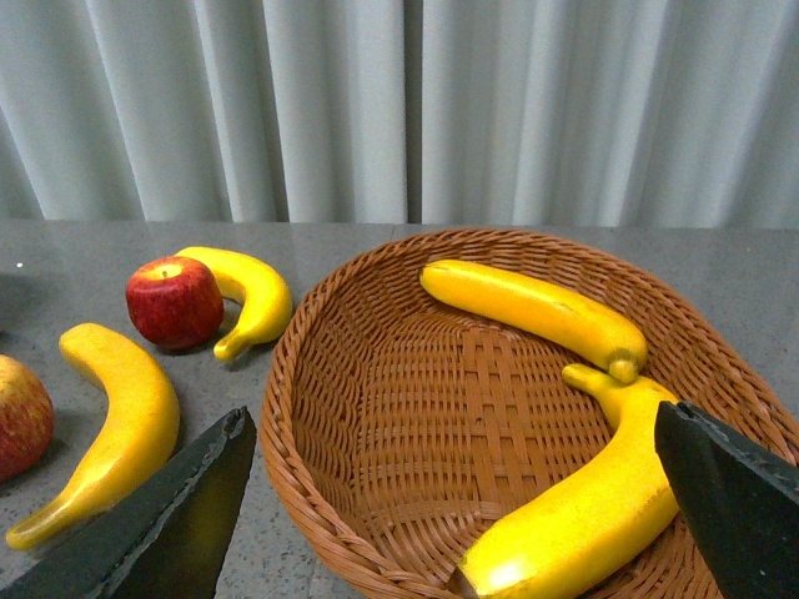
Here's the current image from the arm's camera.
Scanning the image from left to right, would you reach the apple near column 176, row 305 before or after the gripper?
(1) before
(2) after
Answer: 1
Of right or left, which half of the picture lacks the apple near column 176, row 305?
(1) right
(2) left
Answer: 1
